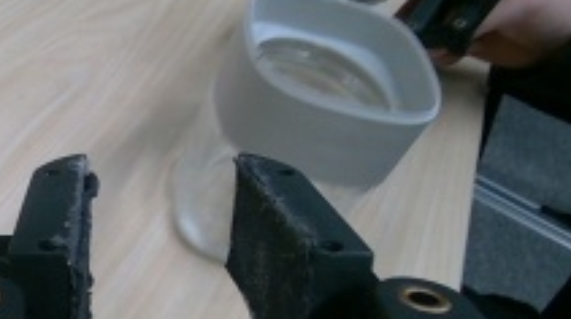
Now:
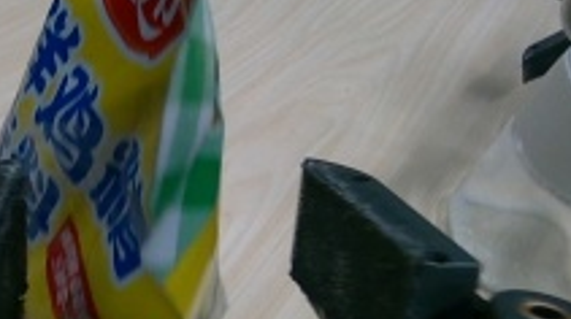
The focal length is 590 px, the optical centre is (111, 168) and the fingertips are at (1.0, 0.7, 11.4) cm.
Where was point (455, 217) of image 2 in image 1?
[180, 181]
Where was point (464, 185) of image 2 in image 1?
[188, 145]
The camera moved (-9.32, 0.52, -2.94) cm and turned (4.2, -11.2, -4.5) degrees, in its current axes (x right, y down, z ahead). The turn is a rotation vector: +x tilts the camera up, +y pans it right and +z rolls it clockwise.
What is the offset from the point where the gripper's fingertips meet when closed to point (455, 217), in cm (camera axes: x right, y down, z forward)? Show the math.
Match in image 1: (180, 181)
Lens distortion: small
Without the rotation = (180, 181) rotated by (-4.2, 11.2, 4.5) degrees = (299, 236)
Disparity in x = 299 - 455 = -156 px
Pixels from centre = 299 - 111 = 188 px
Depth = (focal length · move right - pixels from centre · move ahead) / disparity = (590 · (-9.32) - 188 · (-2.94)) / (-156) = (-5498.8 - (-552.72)) / (-156) = -4946.08 / (-156) = 31.7 cm
Right of the camera ≈ 18.7 cm
Down from the camera ≈ 2.7 cm
Offset = (right, down, depth) - fingertips = (18.7, 2.7, 31.7) - (1.0, 0.7, 11.4) = (17.7, 2.0, 20.3) cm
Between the fingers? no
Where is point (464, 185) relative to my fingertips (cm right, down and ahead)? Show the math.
Match in image 1: (188, 145)
Lens distortion: small
Without the rotation = (188, 145) rotated by (-4.2, 11.2, 4.5) degrees = (310, 199)
Disparity in x = 310 - 464 = -154 px
Pixels from centre = 310 - 111 = 199 px
Depth = (focal length · move right - pixels from centre · move ahead) / disparity = (590 · (-9.32) - 199 · (-2.94)) / (-154) = (-5498.8 - (-585.06)) / (-154) = -4913.74 / (-154) = 31.9 cm
Right of the camera = (x - centre x) · depth / focal length = (464 - 111) · 31.9 / 590 = 19.1 cm
Down from the camera = (y - centre y) · depth / focal length = (185 - 168) · 31.9 / 590 = 0.9 cm
Offset = (right, down, depth) - fingertips = (19.1, 0.9, 31.9) - (1.0, 0.7, 11.4) = (18.1, 0.2, 20.5) cm
Between the fingers? no
